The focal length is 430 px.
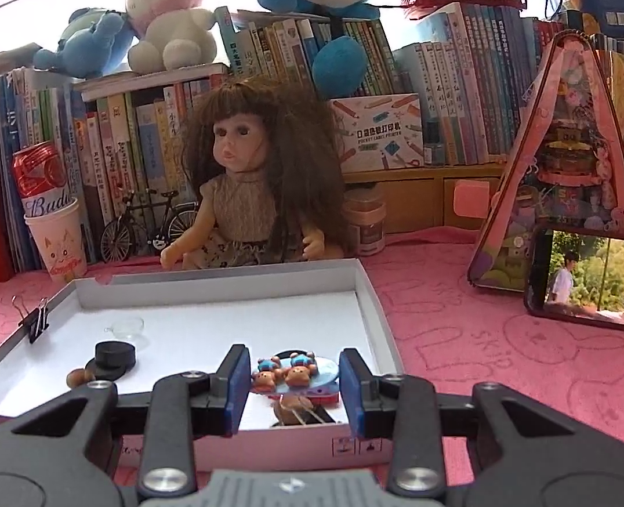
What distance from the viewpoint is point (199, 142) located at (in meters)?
0.475

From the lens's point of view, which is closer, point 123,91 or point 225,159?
point 225,159

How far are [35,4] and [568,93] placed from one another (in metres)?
0.897

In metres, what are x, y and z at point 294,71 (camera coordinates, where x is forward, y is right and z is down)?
(0.566, -0.023, -0.254)

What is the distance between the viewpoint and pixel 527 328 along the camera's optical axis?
33.4 cm

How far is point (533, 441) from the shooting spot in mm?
62

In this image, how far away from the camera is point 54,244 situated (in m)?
0.485

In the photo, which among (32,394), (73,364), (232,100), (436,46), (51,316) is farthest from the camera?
(436,46)

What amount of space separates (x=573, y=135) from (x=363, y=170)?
28.2cm

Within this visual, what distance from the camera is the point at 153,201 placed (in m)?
0.576

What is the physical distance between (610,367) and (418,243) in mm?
315

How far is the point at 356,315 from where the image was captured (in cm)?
38.0

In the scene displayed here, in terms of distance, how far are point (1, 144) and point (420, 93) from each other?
0.602 metres

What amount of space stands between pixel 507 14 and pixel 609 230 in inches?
15.04

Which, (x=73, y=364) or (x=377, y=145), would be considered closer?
(x=73, y=364)

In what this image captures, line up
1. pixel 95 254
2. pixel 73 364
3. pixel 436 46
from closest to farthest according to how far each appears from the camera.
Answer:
pixel 73 364 → pixel 436 46 → pixel 95 254

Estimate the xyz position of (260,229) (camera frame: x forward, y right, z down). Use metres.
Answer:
(0.482, -0.058, -0.027)

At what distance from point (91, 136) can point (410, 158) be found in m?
0.441

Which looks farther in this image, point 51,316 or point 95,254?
point 95,254

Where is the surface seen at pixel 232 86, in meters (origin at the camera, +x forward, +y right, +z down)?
(0.430, -0.083, -0.177)

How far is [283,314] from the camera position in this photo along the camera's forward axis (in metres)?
0.392

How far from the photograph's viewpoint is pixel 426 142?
55.3 centimetres

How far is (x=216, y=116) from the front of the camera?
0.436 metres
